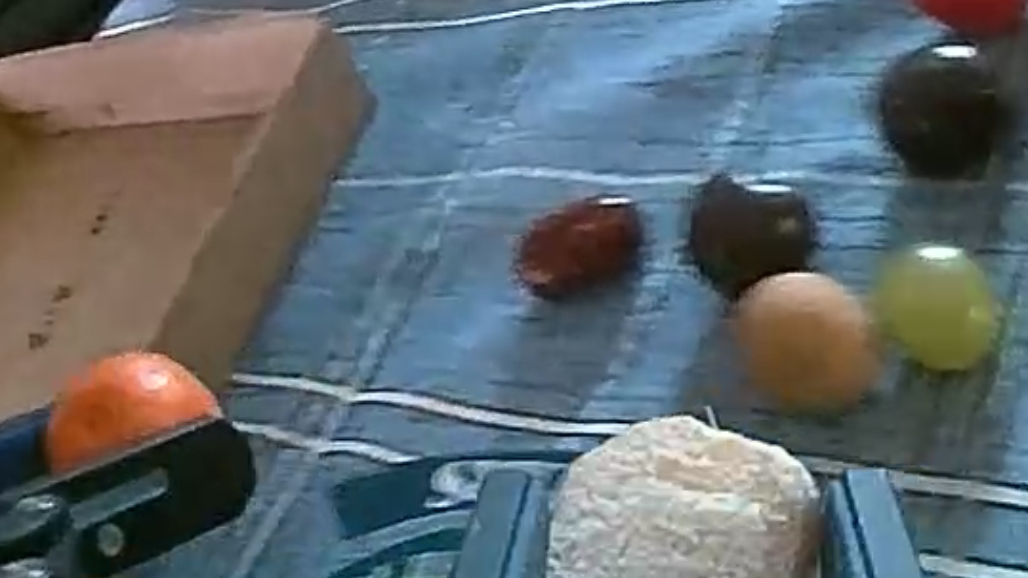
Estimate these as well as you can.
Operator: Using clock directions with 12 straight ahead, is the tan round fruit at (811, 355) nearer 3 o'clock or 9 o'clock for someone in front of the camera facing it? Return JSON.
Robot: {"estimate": "9 o'clock"}
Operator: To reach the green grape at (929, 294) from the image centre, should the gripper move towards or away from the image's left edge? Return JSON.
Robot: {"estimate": "away from"}
